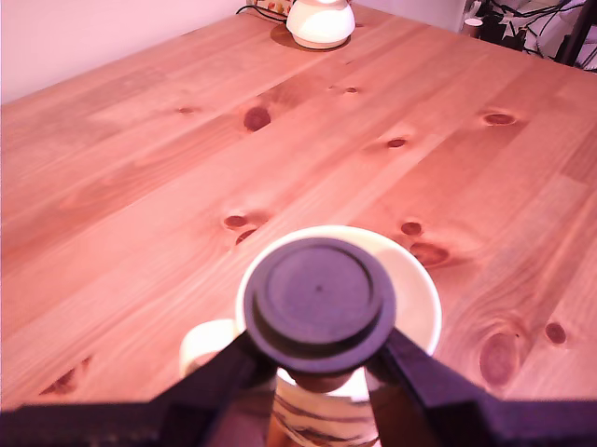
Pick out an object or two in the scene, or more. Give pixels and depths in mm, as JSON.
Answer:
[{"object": "blackish coffee capsule", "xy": [317, 303], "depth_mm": 94}, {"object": "cream coffee cup", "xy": [420, 303], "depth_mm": 178}]

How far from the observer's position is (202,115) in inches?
16.52

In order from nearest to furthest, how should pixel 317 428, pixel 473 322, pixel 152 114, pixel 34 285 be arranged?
1. pixel 317 428
2. pixel 473 322
3. pixel 34 285
4. pixel 152 114

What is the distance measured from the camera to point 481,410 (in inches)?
2.10

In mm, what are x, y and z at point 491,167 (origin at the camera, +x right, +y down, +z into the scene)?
(159, -51, 355)

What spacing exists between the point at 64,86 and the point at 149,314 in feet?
1.10

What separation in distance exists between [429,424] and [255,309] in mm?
43

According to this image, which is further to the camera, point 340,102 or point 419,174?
point 340,102

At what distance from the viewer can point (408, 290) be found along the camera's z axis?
0.19 m

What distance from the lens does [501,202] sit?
1.068ft

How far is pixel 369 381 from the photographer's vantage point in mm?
110

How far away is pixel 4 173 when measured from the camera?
36.0 cm

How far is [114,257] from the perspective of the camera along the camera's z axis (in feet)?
0.96

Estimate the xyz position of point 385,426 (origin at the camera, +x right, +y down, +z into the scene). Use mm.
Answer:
(19, 46, 97)

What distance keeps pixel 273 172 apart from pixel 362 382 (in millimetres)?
234

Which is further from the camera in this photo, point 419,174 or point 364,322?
point 419,174

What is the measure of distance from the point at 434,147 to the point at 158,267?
25.3 centimetres

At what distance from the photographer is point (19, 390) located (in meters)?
0.23
